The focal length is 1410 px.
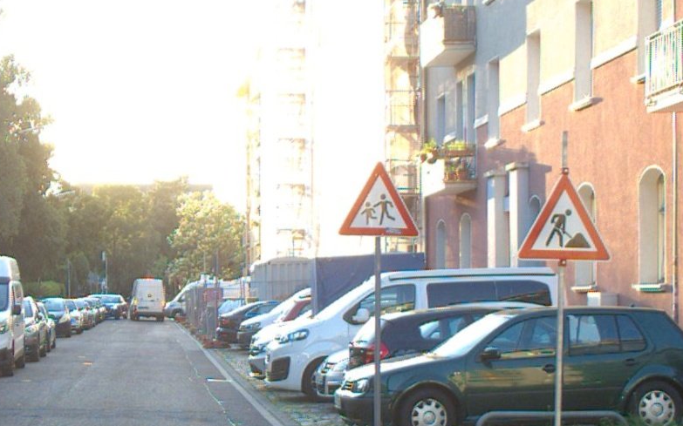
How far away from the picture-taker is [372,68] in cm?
4629

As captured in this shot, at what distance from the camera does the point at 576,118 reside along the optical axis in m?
29.6

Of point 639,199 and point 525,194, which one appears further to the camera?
point 525,194

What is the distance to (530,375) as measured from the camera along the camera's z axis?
1534 cm

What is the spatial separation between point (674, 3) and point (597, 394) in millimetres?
10625

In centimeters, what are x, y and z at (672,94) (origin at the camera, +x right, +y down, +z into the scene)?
(487, -166, 2167)

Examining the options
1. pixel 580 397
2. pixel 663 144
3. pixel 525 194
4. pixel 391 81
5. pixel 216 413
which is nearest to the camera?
pixel 580 397

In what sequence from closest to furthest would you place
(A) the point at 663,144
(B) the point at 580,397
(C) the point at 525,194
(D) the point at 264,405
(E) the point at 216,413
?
(B) the point at 580,397, (E) the point at 216,413, (D) the point at 264,405, (A) the point at 663,144, (C) the point at 525,194

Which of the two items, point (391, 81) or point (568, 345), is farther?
point (391, 81)

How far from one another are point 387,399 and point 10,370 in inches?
579

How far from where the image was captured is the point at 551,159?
103ft

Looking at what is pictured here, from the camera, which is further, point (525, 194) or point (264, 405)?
point (525, 194)

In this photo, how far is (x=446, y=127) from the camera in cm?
4320

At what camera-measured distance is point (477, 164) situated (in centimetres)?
3898

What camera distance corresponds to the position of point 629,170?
86.8 ft

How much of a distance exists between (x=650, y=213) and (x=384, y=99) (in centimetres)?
1876

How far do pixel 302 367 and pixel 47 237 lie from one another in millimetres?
57788

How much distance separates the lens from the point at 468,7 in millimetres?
39315

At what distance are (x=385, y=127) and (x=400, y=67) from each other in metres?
1.85

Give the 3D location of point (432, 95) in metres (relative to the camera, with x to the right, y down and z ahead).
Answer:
(2.75, -3.45, 44.26)

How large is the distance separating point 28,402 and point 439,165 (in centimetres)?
2145

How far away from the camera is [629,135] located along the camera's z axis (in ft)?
87.1

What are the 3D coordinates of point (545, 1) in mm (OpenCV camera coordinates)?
(4427, -4423, 31835)
